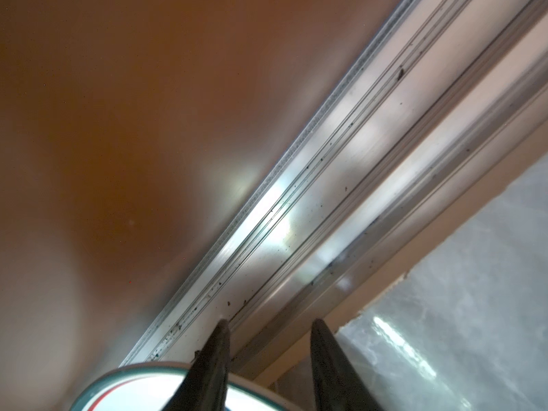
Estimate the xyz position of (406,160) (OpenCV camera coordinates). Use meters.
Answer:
(0.056, -0.018, 0.098)

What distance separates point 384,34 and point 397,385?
0.15 metres

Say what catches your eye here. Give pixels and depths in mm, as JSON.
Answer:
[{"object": "aluminium rail", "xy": [306, 220], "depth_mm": 138}]

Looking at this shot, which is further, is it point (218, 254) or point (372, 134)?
point (218, 254)

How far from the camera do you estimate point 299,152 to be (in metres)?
0.13

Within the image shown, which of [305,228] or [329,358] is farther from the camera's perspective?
[305,228]

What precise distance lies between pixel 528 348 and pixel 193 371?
11.9cm

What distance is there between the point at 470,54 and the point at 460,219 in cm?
7.4

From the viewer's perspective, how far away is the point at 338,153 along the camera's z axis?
12.6 cm

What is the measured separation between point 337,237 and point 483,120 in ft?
0.24

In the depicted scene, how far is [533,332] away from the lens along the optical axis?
0.09 metres

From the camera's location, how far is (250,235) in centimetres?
15.1

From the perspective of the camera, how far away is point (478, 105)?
0.09m

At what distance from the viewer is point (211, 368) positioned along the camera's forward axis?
0.07 metres

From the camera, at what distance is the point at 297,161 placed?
0.433 feet

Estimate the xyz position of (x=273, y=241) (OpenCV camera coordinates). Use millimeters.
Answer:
(-1, 22, 148)

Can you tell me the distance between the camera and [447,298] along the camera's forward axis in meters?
0.09

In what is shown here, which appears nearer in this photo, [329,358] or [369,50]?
[329,358]
